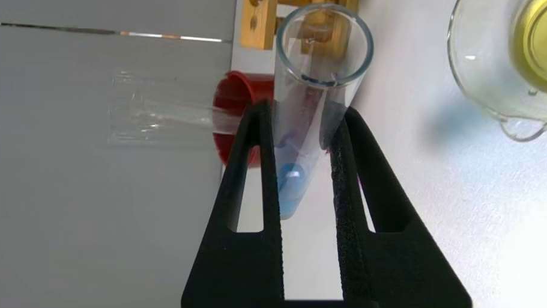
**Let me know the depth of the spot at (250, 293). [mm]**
73mm

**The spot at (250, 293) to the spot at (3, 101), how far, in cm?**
42.2cm

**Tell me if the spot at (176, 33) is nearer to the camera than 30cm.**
no

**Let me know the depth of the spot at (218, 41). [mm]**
489mm

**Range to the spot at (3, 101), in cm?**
38.6cm

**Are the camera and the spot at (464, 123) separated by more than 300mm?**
no

